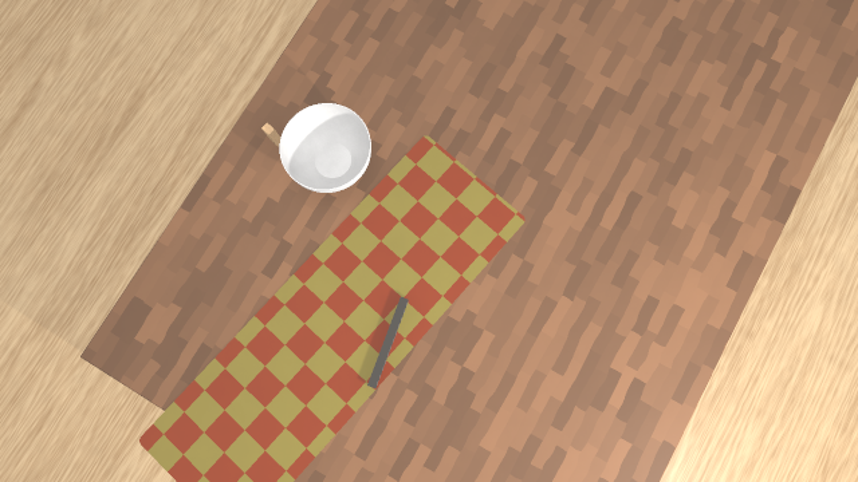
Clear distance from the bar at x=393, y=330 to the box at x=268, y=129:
29.9 centimetres
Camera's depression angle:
79 deg
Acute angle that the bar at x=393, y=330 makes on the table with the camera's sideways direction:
70 deg
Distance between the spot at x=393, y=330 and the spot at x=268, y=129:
34.1 centimetres
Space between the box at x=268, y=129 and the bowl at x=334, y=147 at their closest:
1.9 centimetres
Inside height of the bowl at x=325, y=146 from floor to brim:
6.4 centimetres
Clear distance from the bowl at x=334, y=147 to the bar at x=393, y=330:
17.4 centimetres
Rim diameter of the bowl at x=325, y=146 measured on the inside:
12.8 centimetres
